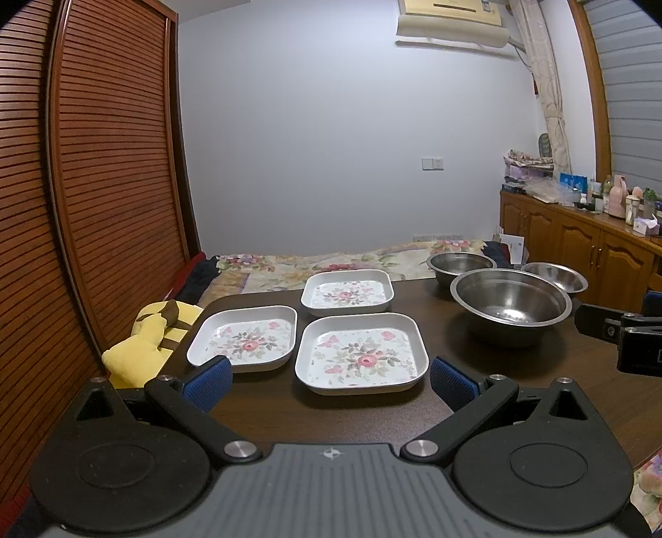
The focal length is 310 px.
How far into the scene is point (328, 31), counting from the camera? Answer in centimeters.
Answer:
173.5
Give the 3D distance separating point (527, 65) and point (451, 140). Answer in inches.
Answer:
43.8
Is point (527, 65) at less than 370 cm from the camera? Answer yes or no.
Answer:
Yes
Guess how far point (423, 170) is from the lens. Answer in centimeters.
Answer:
217.0
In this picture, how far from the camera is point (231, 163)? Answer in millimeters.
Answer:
2144
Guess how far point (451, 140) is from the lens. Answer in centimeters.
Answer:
206.5
